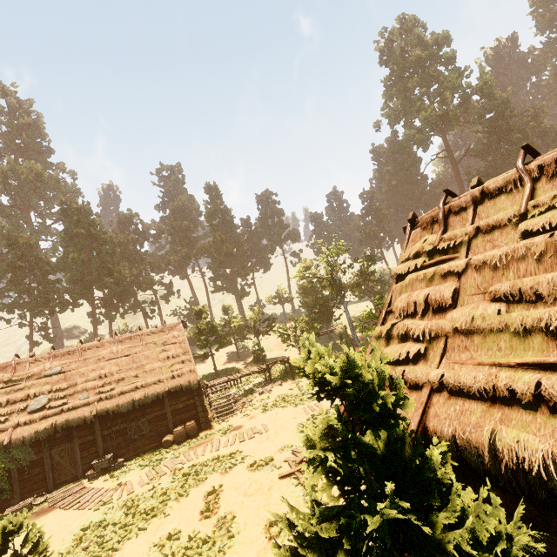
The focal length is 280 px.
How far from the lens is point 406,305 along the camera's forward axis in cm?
694

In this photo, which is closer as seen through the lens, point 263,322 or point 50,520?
point 50,520

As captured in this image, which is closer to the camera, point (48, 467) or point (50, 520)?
point (50, 520)

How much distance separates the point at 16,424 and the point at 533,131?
73.9 m

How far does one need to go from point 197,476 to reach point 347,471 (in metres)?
12.0

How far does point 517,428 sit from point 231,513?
10.0m

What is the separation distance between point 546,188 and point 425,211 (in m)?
61.4

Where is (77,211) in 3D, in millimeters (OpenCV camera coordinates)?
(-30294, -10142, 41875)

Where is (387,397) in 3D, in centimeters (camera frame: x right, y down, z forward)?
(115, 126, 294)

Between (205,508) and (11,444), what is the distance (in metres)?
12.6

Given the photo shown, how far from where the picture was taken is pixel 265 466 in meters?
12.0

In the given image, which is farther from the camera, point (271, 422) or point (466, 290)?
point (271, 422)

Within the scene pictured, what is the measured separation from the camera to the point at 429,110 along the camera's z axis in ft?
150

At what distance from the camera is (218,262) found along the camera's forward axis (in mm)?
58656

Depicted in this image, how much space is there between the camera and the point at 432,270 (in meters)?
6.84

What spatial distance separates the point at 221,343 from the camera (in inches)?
1305

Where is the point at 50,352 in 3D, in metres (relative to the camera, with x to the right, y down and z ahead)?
(-16.19, 5.27, 19.73)

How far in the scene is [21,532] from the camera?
12.0m

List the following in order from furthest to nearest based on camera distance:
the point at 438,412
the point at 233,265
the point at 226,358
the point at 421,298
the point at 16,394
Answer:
1. the point at 233,265
2. the point at 226,358
3. the point at 16,394
4. the point at 421,298
5. the point at 438,412

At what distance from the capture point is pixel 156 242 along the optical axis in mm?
63500

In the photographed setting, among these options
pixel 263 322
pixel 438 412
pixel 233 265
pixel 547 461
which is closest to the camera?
pixel 547 461

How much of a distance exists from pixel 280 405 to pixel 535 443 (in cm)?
1717

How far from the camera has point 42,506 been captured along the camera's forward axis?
1403 centimetres
